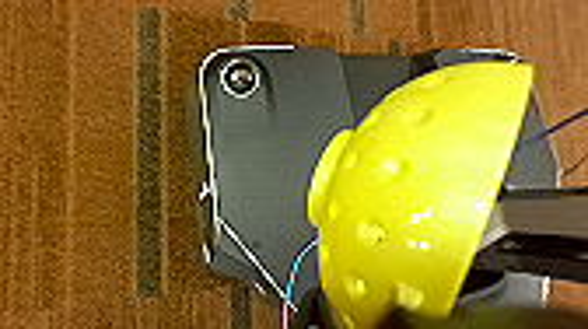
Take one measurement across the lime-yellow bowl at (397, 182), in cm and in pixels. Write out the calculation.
True size ≈ 5.0 cm
Endpoints: (323, 157), (489, 213)
Size in pixels = √((489 - 323)² + (213 - 157)²) = 175 px
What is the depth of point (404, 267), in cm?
8.1
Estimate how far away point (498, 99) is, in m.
0.081
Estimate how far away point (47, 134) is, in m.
0.626
